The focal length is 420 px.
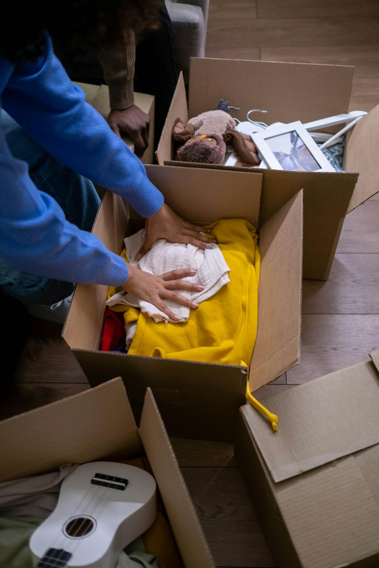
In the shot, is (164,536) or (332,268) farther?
(332,268)

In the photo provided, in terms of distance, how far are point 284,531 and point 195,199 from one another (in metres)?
0.68

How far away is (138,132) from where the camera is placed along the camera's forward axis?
987mm

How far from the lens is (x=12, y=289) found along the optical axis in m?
0.82

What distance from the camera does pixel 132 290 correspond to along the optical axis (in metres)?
0.81

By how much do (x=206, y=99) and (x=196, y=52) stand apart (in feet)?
0.75

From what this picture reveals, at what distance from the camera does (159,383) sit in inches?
28.4

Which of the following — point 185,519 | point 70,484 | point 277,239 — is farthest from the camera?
point 277,239

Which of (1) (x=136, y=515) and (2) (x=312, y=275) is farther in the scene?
(2) (x=312, y=275)

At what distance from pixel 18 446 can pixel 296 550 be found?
0.45 meters

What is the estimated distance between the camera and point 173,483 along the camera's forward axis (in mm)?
603

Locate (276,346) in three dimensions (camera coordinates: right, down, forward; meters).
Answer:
(0.16, 0.11, 0.75)

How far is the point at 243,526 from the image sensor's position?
84 centimetres

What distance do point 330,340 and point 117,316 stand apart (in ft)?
1.80

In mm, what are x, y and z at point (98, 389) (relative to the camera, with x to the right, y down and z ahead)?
(-136, 158, 625)

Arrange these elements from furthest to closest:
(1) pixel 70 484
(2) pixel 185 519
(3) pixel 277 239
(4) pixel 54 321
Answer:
(4) pixel 54 321 > (3) pixel 277 239 > (1) pixel 70 484 > (2) pixel 185 519

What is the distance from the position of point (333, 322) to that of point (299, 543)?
0.60 meters

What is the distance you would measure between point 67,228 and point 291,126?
2.55 feet

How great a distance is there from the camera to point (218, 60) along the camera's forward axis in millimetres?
1123

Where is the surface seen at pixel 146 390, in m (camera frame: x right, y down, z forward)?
(-0.07, 0.18, 0.72)

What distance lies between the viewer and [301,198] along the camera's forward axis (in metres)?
0.87

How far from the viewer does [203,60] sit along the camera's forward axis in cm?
113

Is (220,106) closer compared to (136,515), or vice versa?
(136,515)
